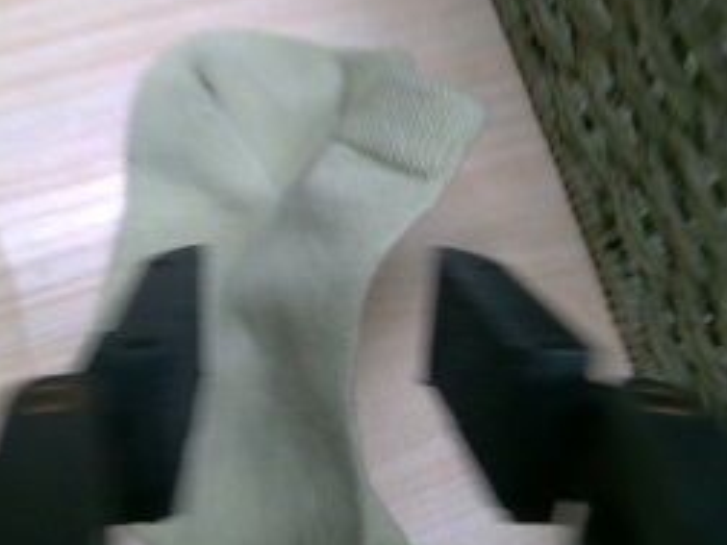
Along the viewing direction, how far away is point (79, 534), in centimeters? A rough figure will do. -> approximately 5 centimetres
Quick one: depth of point (569, 240), in centimeters? A rough figure will do. -> approximately 17 centimetres
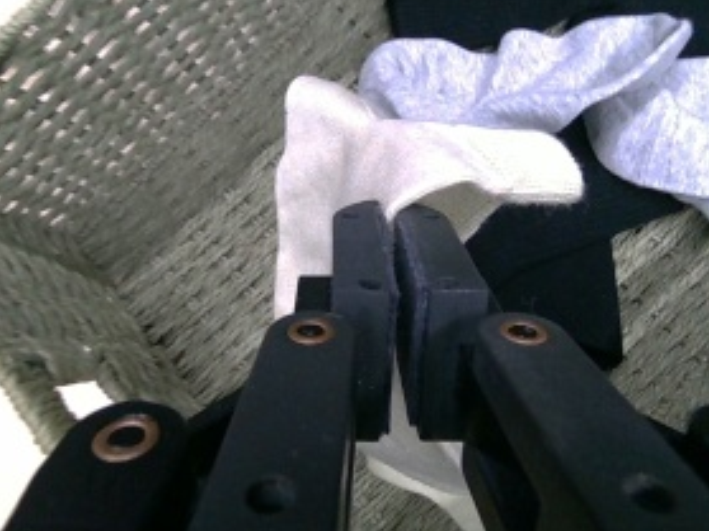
Along the viewing direction, how far away is point (606, 31), in centimeters? A rough figure will do. -> approximately 25 centimetres
Quick one: depth of point (54, 329), in centimeters? A rough figure will do. -> approximately 20 centimetres
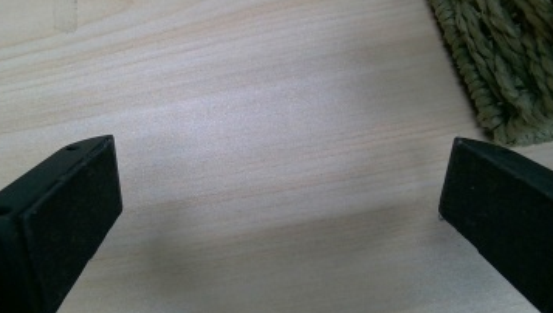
Along the viewing direction, how far away is point (212, 250), in centimeters? A rough figure will do. -> approximately 11 centimetres
Quick one: depth of point (504, 110), in centimeters? A rough figure will do. -> approximately 11 centimetres
